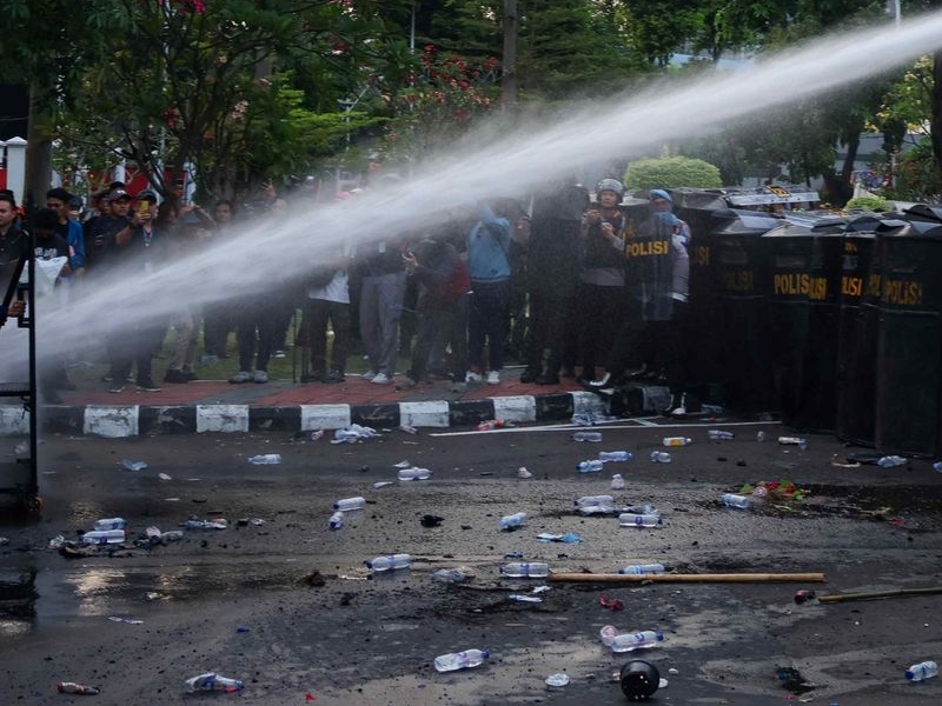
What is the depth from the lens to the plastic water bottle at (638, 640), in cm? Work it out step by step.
Edge pixels: (605, 644), (664, 638)
Actual size across the view ≈ 22.6 cm
Size in the image = √((664 - 605)² + (644 - 638)²) = 59 px
Focal length ≈ 1590 px
Distance from the camera = focal length · actual size / size in the image = 1590 · 22.6 / 59 = 609.1 cm
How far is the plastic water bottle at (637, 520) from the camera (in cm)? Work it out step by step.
Edge pixels: (618, 519), (662, 521)
Actual size across the view ≈ 23.6 cm
Size in the image = √((662 - 618)² + (521 - 519)²) = 44 px
Distance from the camera = focal length · actual size / size in the image = 1590 · 23.6 / 44 = 852.8 cm
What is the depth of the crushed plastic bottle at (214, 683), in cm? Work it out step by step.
Edge pixels: (185, 682), (242, 682)
Actual size across the view ≈ 20.1 cm
Size in the image = 242 - 185 = 57 px
Distance from the camera = focal length · actual size / size in the image = 1590 · 20.1 / 57 = 560.7 cm
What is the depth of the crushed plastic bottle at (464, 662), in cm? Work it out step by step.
Edge pixels: (433, 666), (488, 655)
Actual size across the view ≈ 20.8 cm
Size in the image = √((488 - 433)² + (666 - 655)²) = 56 px
Distance from the camera = focal length · actual size / size in the image = 1590 · 20.8 / 56 = 590.6 cm
